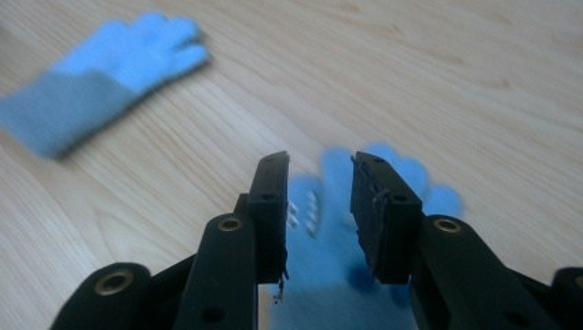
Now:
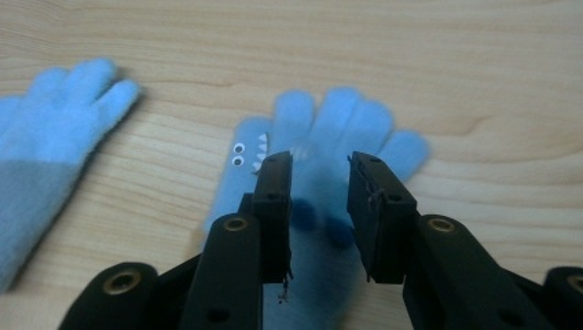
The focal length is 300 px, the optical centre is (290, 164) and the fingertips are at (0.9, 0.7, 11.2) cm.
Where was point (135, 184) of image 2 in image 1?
[169, 128]
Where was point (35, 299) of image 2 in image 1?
[71, 174]
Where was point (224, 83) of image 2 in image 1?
[272, 80]
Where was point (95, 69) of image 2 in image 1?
[184, 26]
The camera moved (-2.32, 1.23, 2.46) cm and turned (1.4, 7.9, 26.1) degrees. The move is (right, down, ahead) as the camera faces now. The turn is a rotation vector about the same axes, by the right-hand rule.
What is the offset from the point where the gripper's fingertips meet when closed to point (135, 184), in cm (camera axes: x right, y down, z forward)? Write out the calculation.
In image 1: (169, 128)
Lens distortion: small
Corrected for the turn = (169, 128) rotated by (-1.4, -7.9, -26.1) degrees = (117, 203)
Disparity in y = 203 - 184 = 19 px
Pixels from centre = 203 - 164 = 39 px
Depth = (focal length * move down - pixels from centre * move ahead) / disparity = (300 * 1.23 - 39 * 2.46) / 19 = (369 - 95.94) / 19 = 273.06 / 19 = 14.4 cm
Right of the camera = (x - centre x) * depth / focal length = (135 - 290) * 14.4 / 300 = -7.4 cm
Down from the camera = (y - centre y) * depth / focal length = (184 - 164) * 14.4 / 300 = 1.0 cm
From the fingertips = (right, down, depth) - fingertips = (-7.4, 1.0, 14.4) - (0.9, 0.7, 11.2) = (-8.3, 0.3, 3.2) cm
Between the fingers? no
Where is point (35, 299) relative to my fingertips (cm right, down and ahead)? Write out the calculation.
In image 1: (71, 174)
Lens distortion: small
Corrected for the turn = (71, 174) rotated by (-1.4, -7.9, -26.1) degrees = (33, 300)
Disparity in x = 33 - 35 = -2 px, too small to triangulate
Depth: about 12.9 cm
Right of the camera = (x - centre x) * depth / focal length = (35 - 290) * 12.9 / 300 = -11.0 cm
Down from the camera = (y - centre y) * depth / focal length = (299 - 164) * 12.9 / 300 = 5.8 cm
From the fingertips = (right, down, depth) - fingertips = (-11.0, 5.8, 12.9) - (0.9, 0.7, 11.2) = (-11.9, 5.1, 1.7) cm
Between the fingers? no
